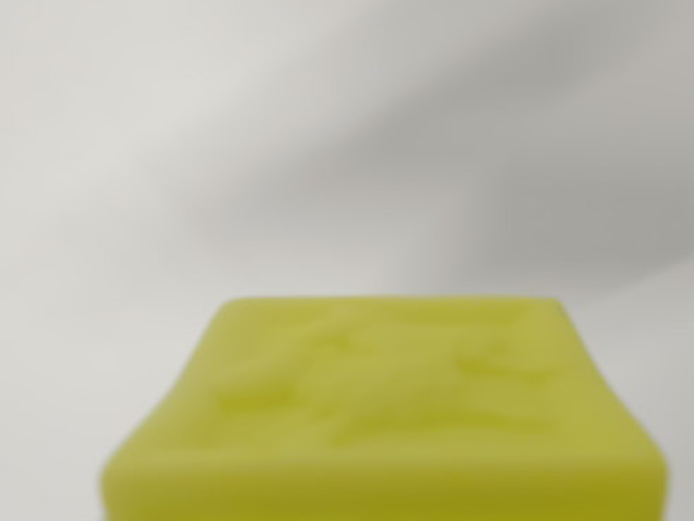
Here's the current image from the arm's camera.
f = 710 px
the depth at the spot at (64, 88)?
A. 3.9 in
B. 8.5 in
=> B
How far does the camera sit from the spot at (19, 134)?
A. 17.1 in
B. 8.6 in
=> B
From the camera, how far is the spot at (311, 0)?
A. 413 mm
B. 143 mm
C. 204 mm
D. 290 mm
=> C
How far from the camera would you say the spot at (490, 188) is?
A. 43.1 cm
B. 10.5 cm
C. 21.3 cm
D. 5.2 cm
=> C
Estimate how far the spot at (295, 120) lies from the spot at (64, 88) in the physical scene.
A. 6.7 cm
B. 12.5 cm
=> A
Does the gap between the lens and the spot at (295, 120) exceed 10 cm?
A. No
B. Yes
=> B
